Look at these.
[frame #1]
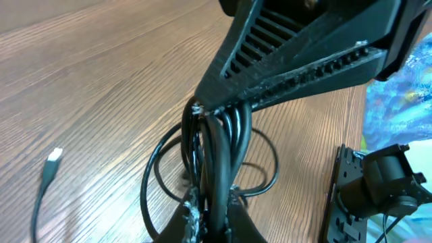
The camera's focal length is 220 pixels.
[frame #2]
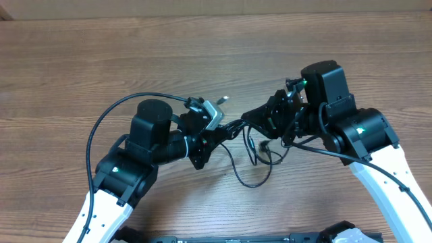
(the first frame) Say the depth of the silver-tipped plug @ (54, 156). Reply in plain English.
Measured from the camera, the silver-tipped plug @ (54, 156) is 34.0 centimeters away.
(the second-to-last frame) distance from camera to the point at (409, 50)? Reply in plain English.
From the look of it, the point at (409, 50) is 10.7 centimeters from the camera.
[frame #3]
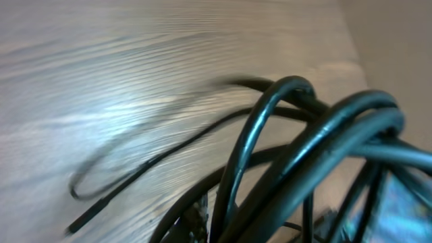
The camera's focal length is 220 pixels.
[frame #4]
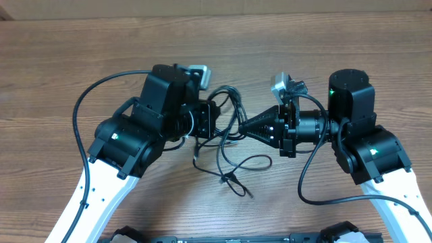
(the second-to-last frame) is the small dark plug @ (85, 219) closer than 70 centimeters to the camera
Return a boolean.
True
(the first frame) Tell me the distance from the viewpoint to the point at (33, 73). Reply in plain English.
Measured from the camera, the point at (33, 73) is 41.6 centimeters away.
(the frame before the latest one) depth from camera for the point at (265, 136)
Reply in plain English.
Measured from the camera, the point at (265, 136) is 49.8 centimeters away.
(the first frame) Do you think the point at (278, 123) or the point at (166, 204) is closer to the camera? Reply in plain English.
Of the two, the point at (278, 123) and the point at (166, 204), the one nearest the camera is the point at (166, 204).
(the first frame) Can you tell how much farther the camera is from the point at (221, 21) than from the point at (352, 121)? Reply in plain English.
Depth-wise, the point at (221, 21) exceeds the point at (352, 121) by 11.8 centimeters.
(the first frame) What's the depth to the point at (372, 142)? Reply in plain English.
The depth at the point at (372, 142) is 91.8 centimeters.
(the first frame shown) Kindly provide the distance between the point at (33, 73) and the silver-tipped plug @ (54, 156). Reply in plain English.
distance from the point at (33, 73) to the silver-tipped plug @ (54, 156) is roughly 19.3 centimeters
